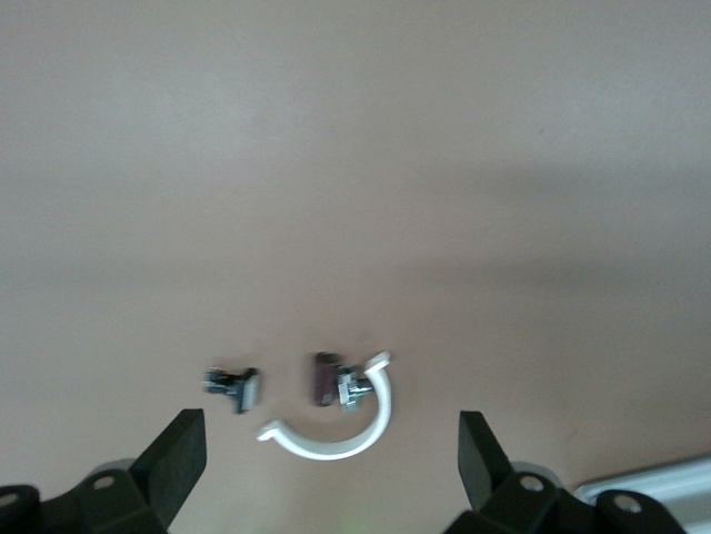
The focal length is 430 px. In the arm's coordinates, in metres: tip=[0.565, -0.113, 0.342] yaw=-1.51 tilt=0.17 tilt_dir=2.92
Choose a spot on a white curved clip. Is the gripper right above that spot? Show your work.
White curved clip: at (324, 451)
Where the gripper would land: (364, 251)
Error right in the picture ≈ -0.055 m
Error up in the picture ≈ -0.267 m
Picture right, in the arm's axes = (cos(yaw), sin(yaw)) = (cos(-1.51), sin(-1.51)) = (0.061, -0.998)
Picture up, in the arm's axes = (-sin(yaw), cos(yaw)) = (0.998, 0.061)
Move = error right × picture right + error up × picture up = -0.055 × (0.061, -0.998) + (-0.267) × (0.998, 0.061) = (-0.270, 0.039) m
Target = tip + move = (0.565, -0.113) + (-0.270, 0.039) = (0.295, -0.074) m
Distance to move = √((-0.270)² + 0.039²) = 0.273 m
Lined up (within 0.02 m)? 0.273 ≥ 0.02, so no
